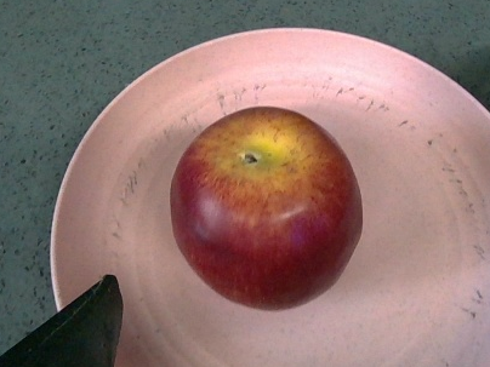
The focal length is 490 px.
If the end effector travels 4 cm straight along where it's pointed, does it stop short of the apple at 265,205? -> yes
